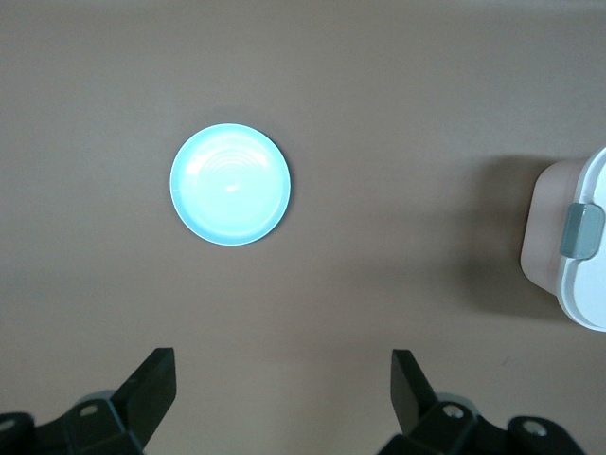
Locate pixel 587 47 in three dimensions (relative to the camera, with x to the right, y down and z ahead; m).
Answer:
(0.418, -0.272, 0.541)

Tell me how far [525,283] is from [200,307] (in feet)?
1.76

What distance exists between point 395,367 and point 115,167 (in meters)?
0.57

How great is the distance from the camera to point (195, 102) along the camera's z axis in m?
0.56

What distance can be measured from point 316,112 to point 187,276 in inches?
13.16

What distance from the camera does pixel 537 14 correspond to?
0.54 meters

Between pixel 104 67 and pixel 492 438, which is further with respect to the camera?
pixel 104 67

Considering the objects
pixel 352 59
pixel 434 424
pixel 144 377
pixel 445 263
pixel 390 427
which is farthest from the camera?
pixel 390 427

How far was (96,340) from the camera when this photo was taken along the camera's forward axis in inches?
24.44

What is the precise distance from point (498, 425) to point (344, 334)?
0.31 meters

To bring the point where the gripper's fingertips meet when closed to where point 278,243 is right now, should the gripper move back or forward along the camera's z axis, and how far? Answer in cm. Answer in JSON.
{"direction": "forward", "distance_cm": 42.8}

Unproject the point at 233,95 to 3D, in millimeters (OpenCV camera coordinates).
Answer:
(-112, -209, 563)

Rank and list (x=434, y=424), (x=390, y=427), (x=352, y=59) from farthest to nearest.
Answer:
(x=390, y=427), (x=352, y=59), (x=434, y=424)

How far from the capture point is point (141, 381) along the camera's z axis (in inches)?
4.82

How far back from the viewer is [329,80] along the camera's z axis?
0.56 metres

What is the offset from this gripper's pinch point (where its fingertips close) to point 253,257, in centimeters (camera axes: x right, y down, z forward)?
(-7.5, -2.0, 43.2)

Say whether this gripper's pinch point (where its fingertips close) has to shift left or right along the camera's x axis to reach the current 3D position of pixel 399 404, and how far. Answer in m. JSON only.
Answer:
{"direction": "right", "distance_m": 0.045}

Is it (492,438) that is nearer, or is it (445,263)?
(492,438)

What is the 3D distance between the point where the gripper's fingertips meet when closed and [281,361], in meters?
0.48

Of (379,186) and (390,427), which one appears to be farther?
(390,427)

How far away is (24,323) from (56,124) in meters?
0.34

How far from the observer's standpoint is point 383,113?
56.1 centimetres

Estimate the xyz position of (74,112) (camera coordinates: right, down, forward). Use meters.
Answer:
(-0.363, -0.187, 0.570)

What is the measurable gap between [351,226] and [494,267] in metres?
0.24

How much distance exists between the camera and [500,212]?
0.58 metres

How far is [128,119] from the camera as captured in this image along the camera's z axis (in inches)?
22.46

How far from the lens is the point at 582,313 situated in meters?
0.44
